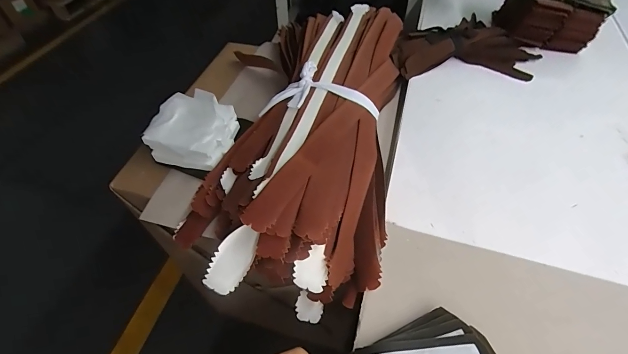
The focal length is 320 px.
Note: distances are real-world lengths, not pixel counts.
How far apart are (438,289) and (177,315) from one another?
32.41 inches

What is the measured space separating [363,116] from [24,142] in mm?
1776

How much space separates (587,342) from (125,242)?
1.533 m

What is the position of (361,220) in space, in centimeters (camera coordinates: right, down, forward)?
(6.1, 5.6, 42.2)

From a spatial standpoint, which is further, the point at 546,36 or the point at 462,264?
the point at 546,36

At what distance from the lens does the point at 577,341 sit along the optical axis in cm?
35.9

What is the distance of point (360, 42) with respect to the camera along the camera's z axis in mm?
615

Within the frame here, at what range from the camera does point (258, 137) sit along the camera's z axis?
49.1cm

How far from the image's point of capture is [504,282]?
39.0cm

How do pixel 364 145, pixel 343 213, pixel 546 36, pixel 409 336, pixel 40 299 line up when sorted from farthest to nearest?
1. pixel 40 299
2. pixel 546 36
3. pixel 364 145
4. pixel 343 213
5. pixel 409 336

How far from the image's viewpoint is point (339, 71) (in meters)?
0.546

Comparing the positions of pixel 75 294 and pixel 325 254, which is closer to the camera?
pixel 325 254

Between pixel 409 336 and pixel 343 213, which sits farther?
pixel 343 213

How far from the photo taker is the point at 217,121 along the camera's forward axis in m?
0.504

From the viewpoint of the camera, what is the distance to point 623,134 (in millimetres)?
546

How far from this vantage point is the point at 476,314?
367 millimetres

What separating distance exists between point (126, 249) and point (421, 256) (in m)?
1.396

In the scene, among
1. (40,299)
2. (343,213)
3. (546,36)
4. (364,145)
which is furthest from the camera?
(40,299)

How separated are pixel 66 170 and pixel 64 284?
0.590 m

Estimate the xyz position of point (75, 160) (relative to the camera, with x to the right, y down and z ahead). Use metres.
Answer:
(-1.216, -0.086, 1.563)

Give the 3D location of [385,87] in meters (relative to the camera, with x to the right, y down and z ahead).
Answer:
(0.125, -0.159, 0.569)

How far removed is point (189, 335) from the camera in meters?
0.906

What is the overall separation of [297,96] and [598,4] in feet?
2.075
